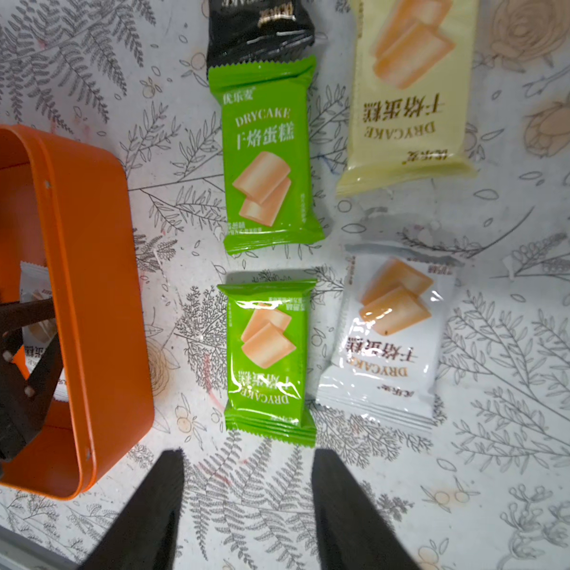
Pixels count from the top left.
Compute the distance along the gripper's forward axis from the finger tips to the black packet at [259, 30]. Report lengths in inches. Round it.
5
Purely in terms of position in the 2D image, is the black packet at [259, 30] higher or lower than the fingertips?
higher
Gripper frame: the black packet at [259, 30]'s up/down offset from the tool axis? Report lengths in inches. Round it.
up: 5
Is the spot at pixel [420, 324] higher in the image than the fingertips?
yes
